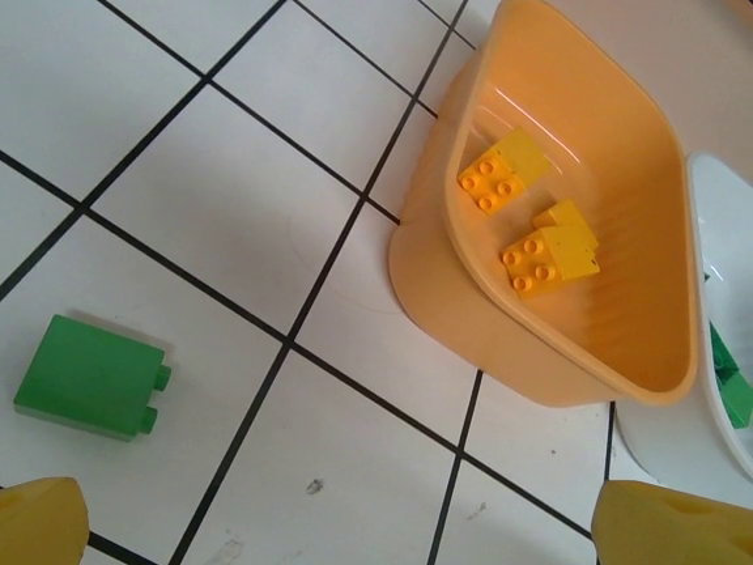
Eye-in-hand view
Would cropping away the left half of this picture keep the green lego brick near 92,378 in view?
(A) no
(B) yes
(A) no
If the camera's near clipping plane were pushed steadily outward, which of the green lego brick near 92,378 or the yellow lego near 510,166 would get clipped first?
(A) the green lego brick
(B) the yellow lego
(A) the green lego brick
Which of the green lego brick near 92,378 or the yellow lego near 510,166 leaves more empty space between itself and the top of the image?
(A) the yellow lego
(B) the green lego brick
(B) the green lego brick
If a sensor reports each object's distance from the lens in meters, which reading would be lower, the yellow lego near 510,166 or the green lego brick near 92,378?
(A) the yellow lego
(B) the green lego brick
(B) the green lego brick
